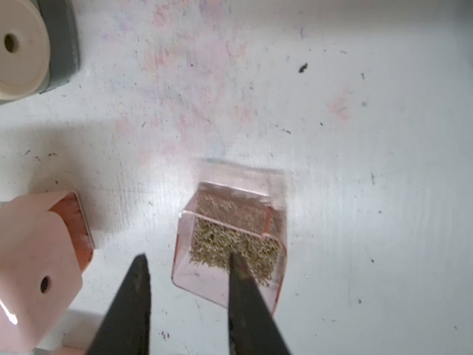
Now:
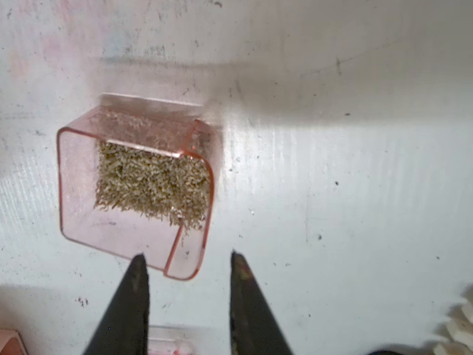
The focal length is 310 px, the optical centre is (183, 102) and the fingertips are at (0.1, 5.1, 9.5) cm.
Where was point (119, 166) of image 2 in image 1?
[211, 234]
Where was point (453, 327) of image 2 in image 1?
out of view
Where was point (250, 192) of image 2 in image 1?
[305, 261]
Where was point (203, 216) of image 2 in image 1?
[270, 277]
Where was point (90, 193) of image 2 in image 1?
[187, 252]
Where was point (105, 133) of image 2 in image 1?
[204, 211]
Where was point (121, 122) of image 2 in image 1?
[215, 203]
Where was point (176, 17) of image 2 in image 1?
[258, 137]
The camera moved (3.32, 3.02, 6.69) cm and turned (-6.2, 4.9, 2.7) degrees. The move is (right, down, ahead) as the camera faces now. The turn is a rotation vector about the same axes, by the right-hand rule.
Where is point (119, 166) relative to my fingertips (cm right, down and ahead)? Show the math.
Same point in image 1: (211, 234)
Lens distortion: small
Corrected for the turn = (211, 234) rotated by (6.2, -4.9, -2.7) degrees = (189, 195)
Disparity in x = 189 - 119 = 70 px
Pixels from centre = 189 - 183 = 6 px
Depth = (focal length * move right - pixels from centre * move ahead) / disparity = (310 * 3.32 - 6 * 6.69) / 70 = (1029.2 - 40.14) / 70 = 989.06 / 70 = 14.1 cm
Right of the camera ~ -2.9 cm
Down from the camera ~ 2.7 cm
Offset = (right, down, depth) - fingertips = (-2.9, 2.7, 14.1) - (0.1, 5.1, 9.5) = (-3.0, -2.4, 4.6) cm
If I closed now, would that point be between the fingertips? no
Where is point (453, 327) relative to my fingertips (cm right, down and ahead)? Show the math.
Same point in image 1: out of view, so can't triangulate
Depth ~ 14.1 cm
Right of the camera ~ 12.4 cm
Down from the camera ~ 9.6 cm
Offset = (right, down, depth) - fingertips = (12.4, 9.6, 14.1) - (0.1, 5.1, 9.5) = (12.3, 4.5, 4.6) cm
If I closed now, would that point be between the fingertips? no
